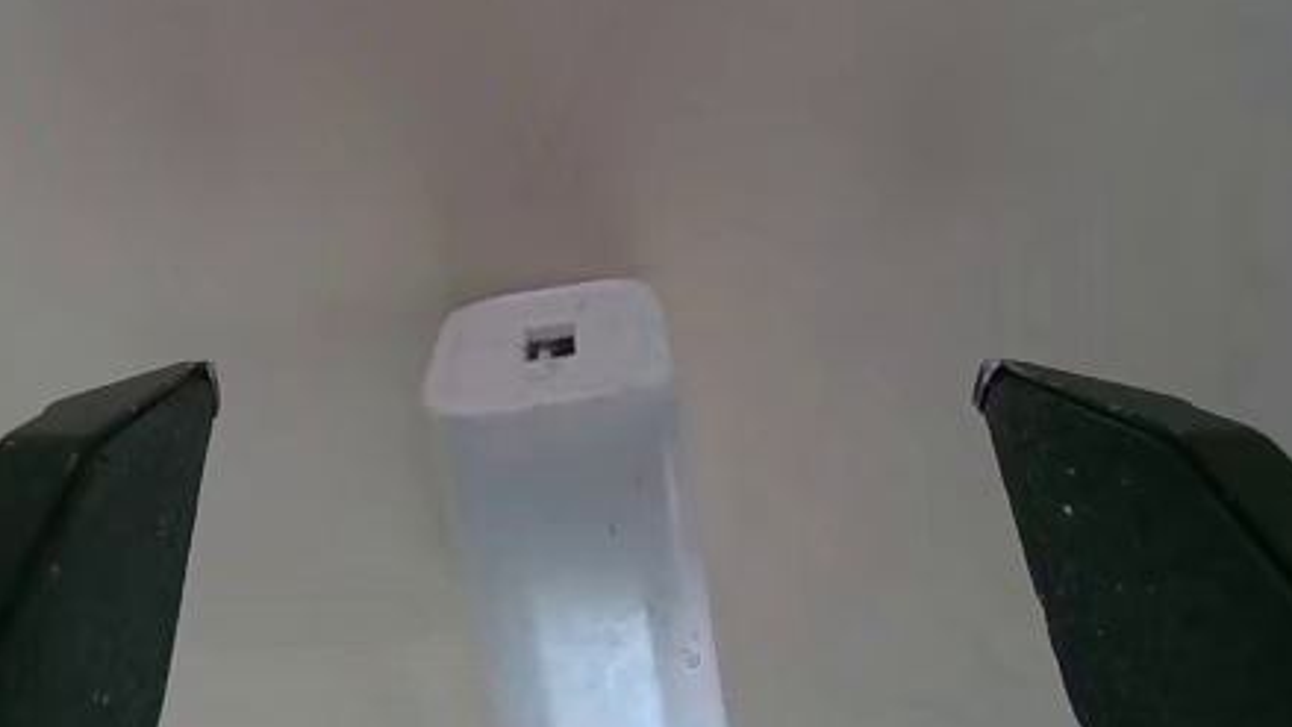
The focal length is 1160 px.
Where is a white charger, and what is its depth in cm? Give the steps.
Pixel: (581, 581)
Opposite edges: (472, 600), (702, 565)
Apparent size = √((702 - 472)² + (600 - 565)²) = 233 px
True size ≈ 2.3 cm
Distance = focal length · true size / apparent size = 1160 · 2.3 / 233 = 11.5 cm
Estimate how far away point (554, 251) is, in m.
0.13
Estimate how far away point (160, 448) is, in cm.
8.8
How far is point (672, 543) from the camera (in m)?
0.11
